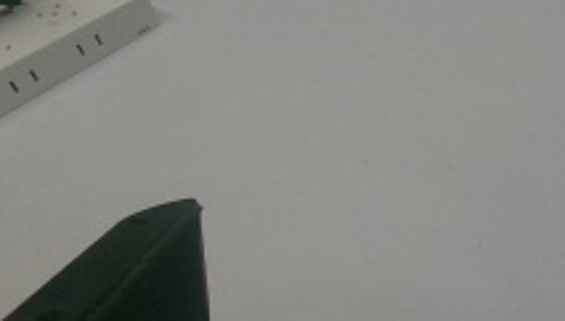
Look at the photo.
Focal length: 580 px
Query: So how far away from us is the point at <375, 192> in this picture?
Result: approximately 256 mm
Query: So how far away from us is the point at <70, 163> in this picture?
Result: approximately 323 mm
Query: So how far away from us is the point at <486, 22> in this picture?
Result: approximately 335 mm
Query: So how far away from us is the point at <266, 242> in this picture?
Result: approximately 249 mm
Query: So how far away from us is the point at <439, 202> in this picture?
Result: approximately 242 mm
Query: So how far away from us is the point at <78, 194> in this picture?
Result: approximately 301 mm
